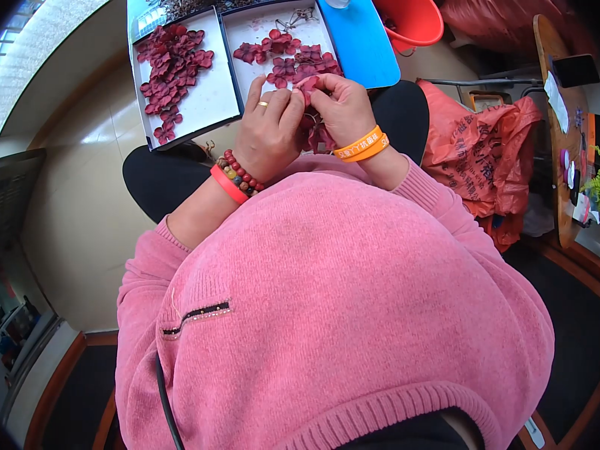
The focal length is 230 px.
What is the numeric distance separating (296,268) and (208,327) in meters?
0.069

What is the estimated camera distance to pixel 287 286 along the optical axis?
0.143m

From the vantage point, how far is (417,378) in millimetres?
99

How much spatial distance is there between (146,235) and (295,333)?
230 mm

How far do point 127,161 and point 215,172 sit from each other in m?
0.346

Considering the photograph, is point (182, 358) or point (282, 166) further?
point (282, 166)

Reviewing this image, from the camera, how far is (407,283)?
0.441ft

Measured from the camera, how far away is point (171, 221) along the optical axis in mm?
263

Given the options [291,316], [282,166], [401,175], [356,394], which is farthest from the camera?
[282,166]

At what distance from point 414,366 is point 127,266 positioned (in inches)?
12.98

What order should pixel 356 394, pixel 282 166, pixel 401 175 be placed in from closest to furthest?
1. pixel 356 394
2. pixel 401 175
3. pixel 282 166

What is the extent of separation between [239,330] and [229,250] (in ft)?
0.187

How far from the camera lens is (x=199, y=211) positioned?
264mm

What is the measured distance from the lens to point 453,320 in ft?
0.373

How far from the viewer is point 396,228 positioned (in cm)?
15.2

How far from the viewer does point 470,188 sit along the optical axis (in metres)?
0.610

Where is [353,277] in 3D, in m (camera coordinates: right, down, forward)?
(0.034, 0.033, 0.140)

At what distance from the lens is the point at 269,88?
403mm

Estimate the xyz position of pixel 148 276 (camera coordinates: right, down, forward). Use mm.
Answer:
(-187, 63, 234)

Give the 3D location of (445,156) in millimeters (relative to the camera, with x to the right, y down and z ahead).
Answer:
(435, -206, 564)

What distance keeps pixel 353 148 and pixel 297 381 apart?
0.215 meters
